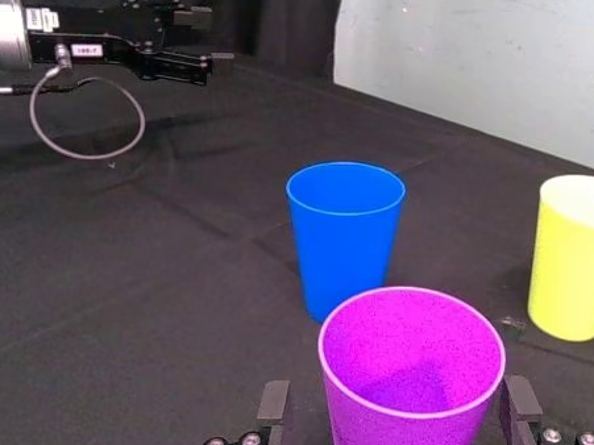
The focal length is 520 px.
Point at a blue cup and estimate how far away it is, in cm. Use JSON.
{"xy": [339, 188], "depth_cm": 31.6}
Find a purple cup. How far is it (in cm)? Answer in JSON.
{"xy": [412, 360], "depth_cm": 22.0}
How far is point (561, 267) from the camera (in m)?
0.278
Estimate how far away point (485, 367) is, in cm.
19.0
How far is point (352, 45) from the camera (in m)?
1.061
